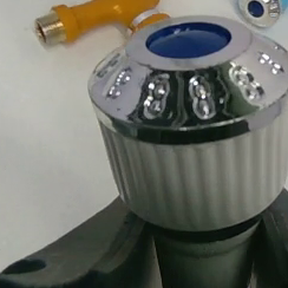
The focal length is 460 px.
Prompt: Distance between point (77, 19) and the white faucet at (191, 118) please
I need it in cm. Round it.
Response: about 28 centimeters

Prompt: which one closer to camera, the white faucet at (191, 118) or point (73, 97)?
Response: the white faucet at (191, 118)

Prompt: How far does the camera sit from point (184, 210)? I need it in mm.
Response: about 82 millimeters

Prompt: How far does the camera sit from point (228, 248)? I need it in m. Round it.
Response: about 0.09 meters

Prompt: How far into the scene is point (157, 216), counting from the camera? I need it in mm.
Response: about 87 millimeters

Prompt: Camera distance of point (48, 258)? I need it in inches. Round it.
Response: about 3 inches

